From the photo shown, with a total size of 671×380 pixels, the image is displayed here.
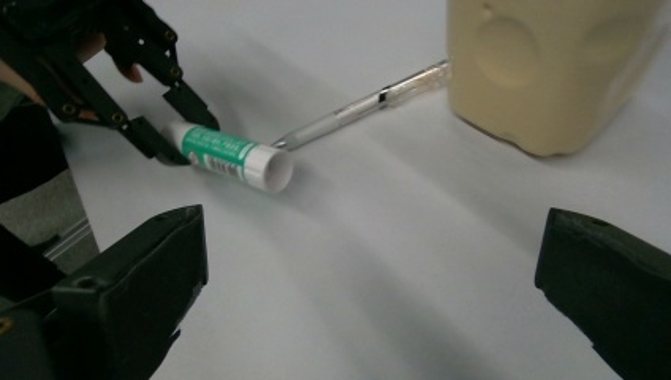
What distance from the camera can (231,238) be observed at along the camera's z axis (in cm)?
21.2

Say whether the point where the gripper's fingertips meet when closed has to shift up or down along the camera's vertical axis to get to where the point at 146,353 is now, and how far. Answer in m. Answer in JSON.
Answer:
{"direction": "down", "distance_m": 0.023}

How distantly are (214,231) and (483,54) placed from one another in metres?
0.181

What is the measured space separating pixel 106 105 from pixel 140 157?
0.096m

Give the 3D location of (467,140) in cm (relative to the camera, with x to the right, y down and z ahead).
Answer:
(7.9, -2.9, 20.3)

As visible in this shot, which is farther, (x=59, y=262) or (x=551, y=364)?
(x=59, y=262)

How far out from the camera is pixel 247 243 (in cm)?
20.7

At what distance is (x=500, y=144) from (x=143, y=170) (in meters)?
0.258

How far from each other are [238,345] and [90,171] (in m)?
0.218

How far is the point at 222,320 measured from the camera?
184 millimetres

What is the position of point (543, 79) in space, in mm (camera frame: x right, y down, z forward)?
(89, -47, 146)

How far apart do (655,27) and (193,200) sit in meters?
0.252

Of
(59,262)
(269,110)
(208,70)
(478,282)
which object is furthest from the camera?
(59,262)

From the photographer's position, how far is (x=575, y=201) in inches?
6.56

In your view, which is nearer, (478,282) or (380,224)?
(478,282)

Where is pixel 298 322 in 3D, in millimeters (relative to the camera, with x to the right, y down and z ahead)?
(-18, 66, 172)

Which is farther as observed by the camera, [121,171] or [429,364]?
[121,171]

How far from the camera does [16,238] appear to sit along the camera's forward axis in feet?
1.453

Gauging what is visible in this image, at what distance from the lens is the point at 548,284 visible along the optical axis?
0.087 metres

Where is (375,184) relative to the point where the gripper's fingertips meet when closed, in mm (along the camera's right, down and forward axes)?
(15, -10, 92)

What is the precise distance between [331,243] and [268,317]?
51mm

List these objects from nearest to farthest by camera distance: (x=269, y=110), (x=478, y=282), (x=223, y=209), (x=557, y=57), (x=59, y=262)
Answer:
(x=557, y=57), (x=478, y=282), (x=223, y=209), (x=269, y=110), (x=59, y=262)

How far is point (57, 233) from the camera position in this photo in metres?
1.308

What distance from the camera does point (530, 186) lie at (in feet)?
0.582

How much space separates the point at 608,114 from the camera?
0.168 metres

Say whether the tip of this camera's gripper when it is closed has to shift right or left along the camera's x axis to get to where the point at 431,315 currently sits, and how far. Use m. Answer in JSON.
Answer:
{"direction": "right", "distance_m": 0.035}

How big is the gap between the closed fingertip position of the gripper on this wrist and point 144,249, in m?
0.066
